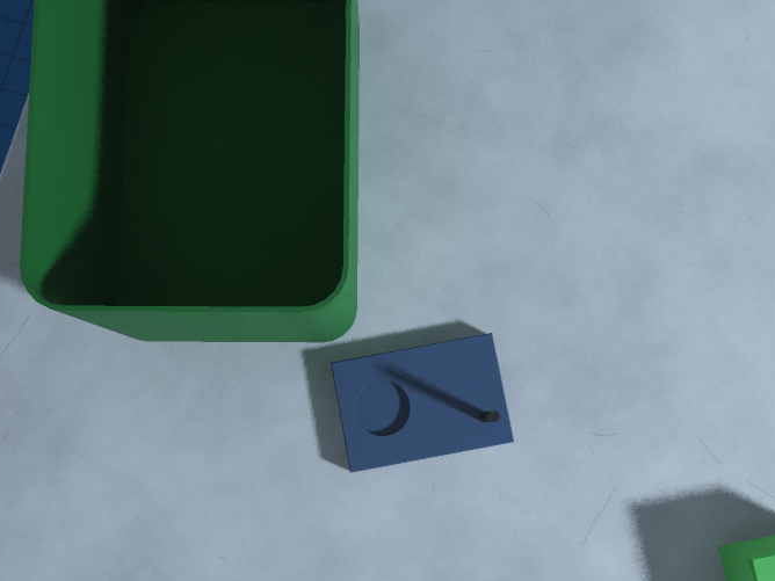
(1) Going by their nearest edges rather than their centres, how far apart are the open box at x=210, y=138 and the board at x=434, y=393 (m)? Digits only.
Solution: 0.01
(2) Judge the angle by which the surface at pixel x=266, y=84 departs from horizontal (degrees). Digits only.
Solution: 0
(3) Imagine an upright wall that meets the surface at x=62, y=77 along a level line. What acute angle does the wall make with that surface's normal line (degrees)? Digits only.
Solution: 90
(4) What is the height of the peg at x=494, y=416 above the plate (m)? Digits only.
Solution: 0.03
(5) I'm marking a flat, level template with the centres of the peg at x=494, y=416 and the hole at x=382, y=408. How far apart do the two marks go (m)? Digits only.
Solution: 0.04
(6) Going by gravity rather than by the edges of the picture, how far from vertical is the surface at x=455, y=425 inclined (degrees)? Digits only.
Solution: 90
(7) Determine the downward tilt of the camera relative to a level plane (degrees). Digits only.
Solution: 82
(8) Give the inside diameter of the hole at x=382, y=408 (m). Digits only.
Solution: 0.02
